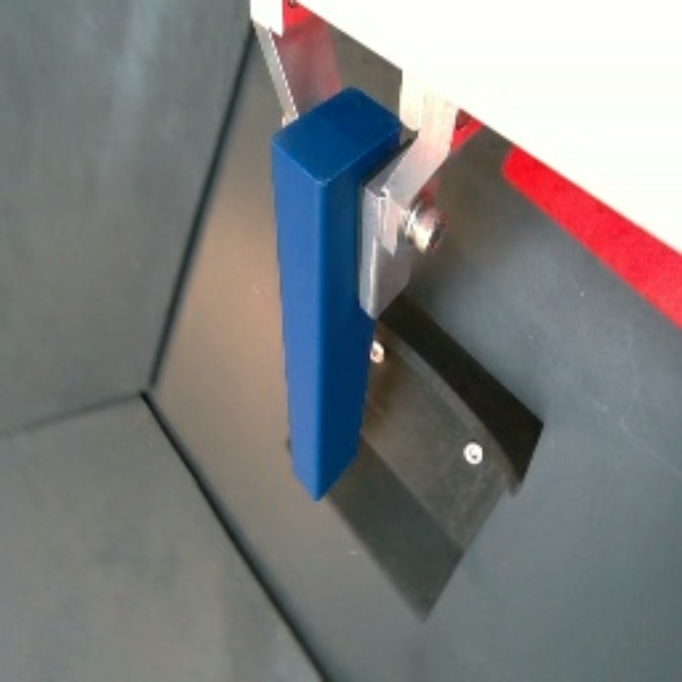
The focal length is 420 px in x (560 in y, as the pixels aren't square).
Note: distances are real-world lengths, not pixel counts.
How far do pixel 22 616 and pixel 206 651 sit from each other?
0.17m

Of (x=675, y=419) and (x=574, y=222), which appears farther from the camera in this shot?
(x=675, y=419)

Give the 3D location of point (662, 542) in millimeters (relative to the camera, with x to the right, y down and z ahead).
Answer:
(165, 76, 206)

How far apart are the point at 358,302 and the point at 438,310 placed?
5.19 inches

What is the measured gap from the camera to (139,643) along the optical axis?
0.34m

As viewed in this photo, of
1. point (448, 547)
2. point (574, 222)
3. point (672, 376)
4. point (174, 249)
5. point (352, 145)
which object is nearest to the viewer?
point (352, 145)

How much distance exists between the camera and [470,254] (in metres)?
0.24

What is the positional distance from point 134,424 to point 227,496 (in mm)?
121

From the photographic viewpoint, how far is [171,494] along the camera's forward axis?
38.9 cm

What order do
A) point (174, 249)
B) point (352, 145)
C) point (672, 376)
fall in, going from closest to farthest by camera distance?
point (352, 145)
point (672, 376)
point (174, 249)

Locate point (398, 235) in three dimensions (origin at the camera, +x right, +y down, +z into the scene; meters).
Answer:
(0.017, -0.021, 0.112)

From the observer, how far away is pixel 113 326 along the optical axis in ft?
1.29

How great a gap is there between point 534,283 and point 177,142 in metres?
0.28

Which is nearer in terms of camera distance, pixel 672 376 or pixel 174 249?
pixel 672 376

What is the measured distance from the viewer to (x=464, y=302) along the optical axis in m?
0.25

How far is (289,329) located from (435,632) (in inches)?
8.51

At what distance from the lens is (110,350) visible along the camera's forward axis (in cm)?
40.1

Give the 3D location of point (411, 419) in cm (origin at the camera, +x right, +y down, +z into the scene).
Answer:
(5.0, 3.8, 26.6)

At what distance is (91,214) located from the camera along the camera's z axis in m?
0.35

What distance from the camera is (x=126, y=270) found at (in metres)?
0.37

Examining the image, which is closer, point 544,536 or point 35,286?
point 544,536

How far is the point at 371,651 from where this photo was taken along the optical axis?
1.009ft

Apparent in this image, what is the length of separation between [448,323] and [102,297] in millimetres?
310
